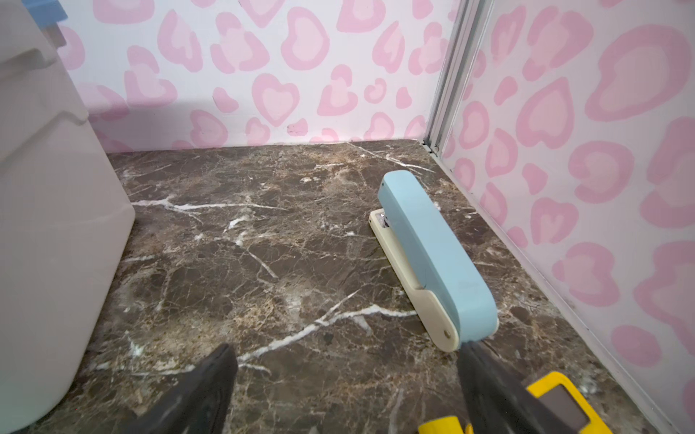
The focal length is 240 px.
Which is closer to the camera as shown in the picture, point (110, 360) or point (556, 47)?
point (110, 360)

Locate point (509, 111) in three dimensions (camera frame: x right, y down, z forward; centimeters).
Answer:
(22.8, -13.9, 33.8)

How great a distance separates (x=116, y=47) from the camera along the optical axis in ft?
1.040

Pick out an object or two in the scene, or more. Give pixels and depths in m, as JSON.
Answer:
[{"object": "stapler", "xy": [433, 251], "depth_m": 0.188}, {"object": "yellow calculator", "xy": [556, 401], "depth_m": 0.157}]

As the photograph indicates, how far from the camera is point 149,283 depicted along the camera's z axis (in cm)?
21.5

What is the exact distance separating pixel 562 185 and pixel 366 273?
25.1cm

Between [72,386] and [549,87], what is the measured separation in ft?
1.656

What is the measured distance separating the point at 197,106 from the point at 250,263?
284mm

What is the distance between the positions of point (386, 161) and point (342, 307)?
240 millimetres

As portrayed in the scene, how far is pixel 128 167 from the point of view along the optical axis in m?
0.333

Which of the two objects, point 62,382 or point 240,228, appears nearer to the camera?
point 62,382

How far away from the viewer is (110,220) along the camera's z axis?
0.220 meters

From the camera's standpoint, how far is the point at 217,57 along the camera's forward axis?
0.346 metres

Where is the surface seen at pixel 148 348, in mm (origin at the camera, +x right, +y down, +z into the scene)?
(-145, 90, 179)

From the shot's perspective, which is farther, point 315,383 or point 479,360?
point 315,383

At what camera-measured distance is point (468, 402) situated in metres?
0.086

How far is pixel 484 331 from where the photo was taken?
0.563 feet

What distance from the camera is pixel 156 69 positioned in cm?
33.9
